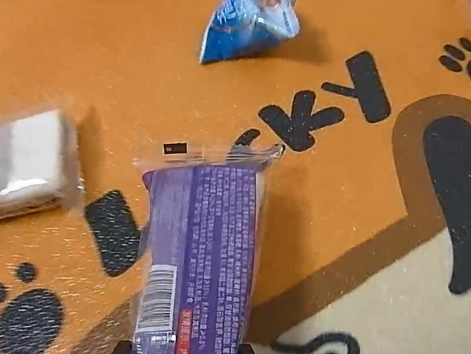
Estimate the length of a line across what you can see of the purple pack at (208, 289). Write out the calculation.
Actual size ≈ 3.2 cm
Endpoints: (144, 280), (250, 295)
Apparent size = √((250 - 144)² + (295 - 280)²) = 107 px
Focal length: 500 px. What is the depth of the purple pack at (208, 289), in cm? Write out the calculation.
Distance from the camera = focal length × actual size / apparent size = 500 × 3.2 / 107 = 15.0 cm
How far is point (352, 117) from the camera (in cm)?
24.1
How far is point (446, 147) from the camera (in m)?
0.225
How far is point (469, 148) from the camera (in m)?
0.223
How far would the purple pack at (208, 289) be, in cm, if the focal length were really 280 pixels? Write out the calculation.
Distance from the camera = focal length × actual size / apparent size = 280 × 3.2 / 107 = 8.4 cm
